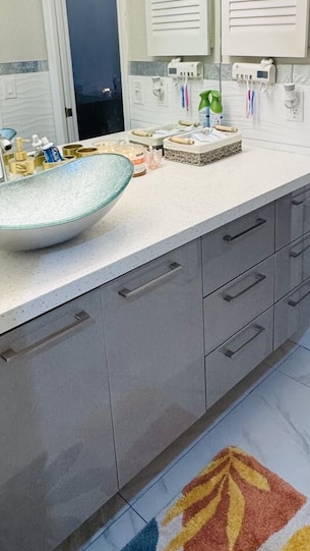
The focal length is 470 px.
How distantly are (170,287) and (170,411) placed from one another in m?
0.38

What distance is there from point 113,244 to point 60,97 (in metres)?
0.69

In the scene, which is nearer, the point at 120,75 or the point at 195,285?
the point at 195,285

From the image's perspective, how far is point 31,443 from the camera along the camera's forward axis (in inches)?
43.7

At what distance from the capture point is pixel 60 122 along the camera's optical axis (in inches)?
61.7

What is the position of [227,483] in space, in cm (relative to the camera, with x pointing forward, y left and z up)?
(166, -24, -62)

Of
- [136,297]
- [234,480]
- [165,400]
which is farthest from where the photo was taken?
[234,480]

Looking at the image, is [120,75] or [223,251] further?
[120,75]

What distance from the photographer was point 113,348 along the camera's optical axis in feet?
3.89

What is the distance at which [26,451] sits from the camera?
111 centimetres

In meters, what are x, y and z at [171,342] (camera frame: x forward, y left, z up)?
(1.34, -0.05, -0.16)

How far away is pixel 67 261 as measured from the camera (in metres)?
1.09

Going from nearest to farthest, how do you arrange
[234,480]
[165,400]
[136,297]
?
[136,297], [165,400], [234,480]

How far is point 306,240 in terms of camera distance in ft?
5.73

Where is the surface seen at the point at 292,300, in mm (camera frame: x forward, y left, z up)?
(1792, -516, -80)

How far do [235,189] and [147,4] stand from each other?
899 millimetres

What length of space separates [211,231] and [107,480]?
2.19ft

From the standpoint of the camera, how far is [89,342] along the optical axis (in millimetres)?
1125

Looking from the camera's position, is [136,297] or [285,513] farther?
[285,513]

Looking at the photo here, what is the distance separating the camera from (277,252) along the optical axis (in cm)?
161

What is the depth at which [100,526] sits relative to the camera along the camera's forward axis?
1593 millimetres

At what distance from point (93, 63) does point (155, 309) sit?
3.08 ft

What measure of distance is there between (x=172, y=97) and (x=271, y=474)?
143 centimetres
